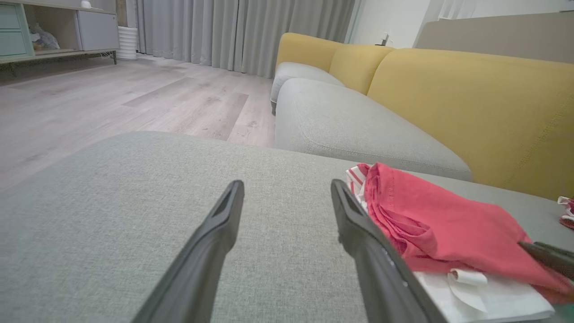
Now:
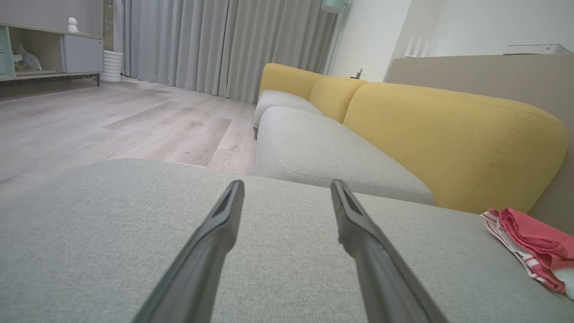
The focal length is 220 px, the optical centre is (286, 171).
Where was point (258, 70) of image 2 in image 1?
[274, 42]
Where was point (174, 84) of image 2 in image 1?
[189, 60]
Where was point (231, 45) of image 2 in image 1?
[246, 14]
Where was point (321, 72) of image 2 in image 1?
[342, 40]
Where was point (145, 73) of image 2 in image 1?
[160, 49]
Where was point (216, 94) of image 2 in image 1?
[231, 69]
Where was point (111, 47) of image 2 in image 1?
[125, 23]
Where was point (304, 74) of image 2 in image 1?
[324, 43]
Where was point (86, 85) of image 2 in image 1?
[103, 63]
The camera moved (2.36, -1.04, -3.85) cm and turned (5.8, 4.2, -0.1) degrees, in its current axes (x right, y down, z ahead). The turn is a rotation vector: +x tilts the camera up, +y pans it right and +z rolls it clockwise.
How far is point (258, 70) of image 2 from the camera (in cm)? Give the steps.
Same point in image 1: (274, 42)
Lens distortion: small
With the camera's turn undone = (274, 42) rotated by (-5.8, -4.2, 0.1) degrees = (259, 70)
Parallax in x = 259 - 258 = 1 px, too small to triangulate
Estimated depth: about 339.9 cm
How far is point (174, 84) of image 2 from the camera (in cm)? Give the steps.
Same point in image 1: (189, 60)
Lens distortion: small
With the camera's turn undone = (189, 60) rotated by (-5.8, -4.2, 0.1) degrees = (174, 83)
Parallax in y = 83 - 84 = -1 px, too small to triangulate
Estimated depth: about 331.6 cm
